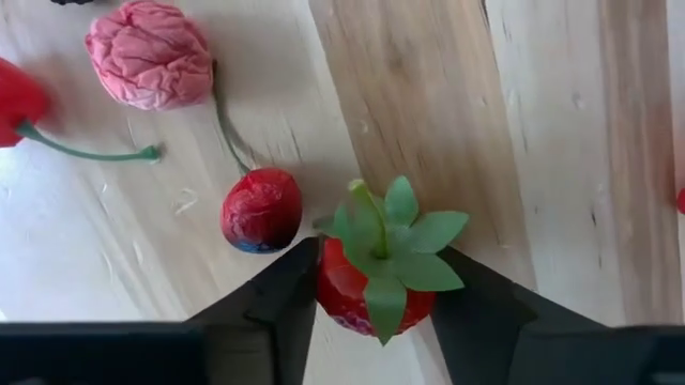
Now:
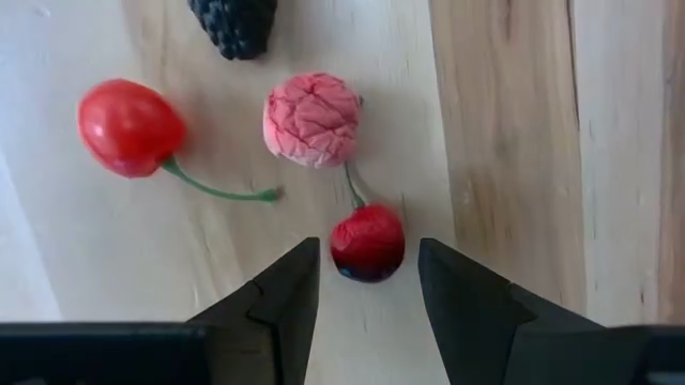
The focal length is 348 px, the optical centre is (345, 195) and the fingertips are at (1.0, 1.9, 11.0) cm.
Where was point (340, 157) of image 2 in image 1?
[182, 95]
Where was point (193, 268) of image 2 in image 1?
[99, 239]
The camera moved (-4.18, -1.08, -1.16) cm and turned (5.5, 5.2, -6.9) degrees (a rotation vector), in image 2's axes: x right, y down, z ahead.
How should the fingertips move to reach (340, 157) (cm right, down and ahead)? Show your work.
Same point in image 1: (182, 95)
Lens distortion: small
Without the rotation = (182, 95) rotated by (-5.5, -5.2, 6.9) degrees = (158, 106)
Disparity in x = 158 - 340 = -182 px
Pixels from centre = 158 - 345 = -187 px
Depth = (focal length * move right - pixels from centre * move ahead) / disparity = (348 * (-4.18) - (-187) * (-1.16)) / (-182) = (-1454.64 - 216.92) / (-182) = -1671.56 / (-182) = 9.2 cm
Right of the camera = (x - centre x) * depth / focal length = (340 - 345) * 9.2 / 348 = -0.1 cm
Down from the camera = (y - centre y) * depth / focal length = (157 - 195) * 9.2 / 348 = -1.0 cm
Offset = (right, down, depth) - fingertips = (-0.1, -1.0, 9.2) - (1.0, 1.9, 11.0) = (-1.1, -2.9, -1.8) cm
Would the fingertips close on that exact spot? no
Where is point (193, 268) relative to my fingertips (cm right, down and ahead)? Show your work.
Same point in image 1: (99, 239)
Lens distortion: small
Without the rotation = (99, 239) rotated by (-5.5, -5.2, 6.9) degrees = (38, 243)
Disparity in x = 38 - 193 = -155 px
Pixels from centre = 38 - 345 = -307 px
Depth = (focal length * move right - pixels from centre * move ahead) / disparity = (348 * (-4.18) - (-307) * (-1.16)) / (-155) = (-1454.64 - 356.12) / (-155) = -1810.76 / (-155) = 11.7 cm
Right of the camera = (x - centre x) * depth / focal length = (193 - 345) * 11.7 / 348 = -5.1 cm
Down from the camera = (y - centre y) * depth / focal length = (268 - 195) * 11.7 / 348 = 2.5 cm
Offset = (right, down, depth) - fingertips = (-5.1, 2.5, 11.7) - (1.0, 1.9, 11.0) = (-6.1, 0.6, 0.7) cm
Would the fingertips close on that exact spot? no
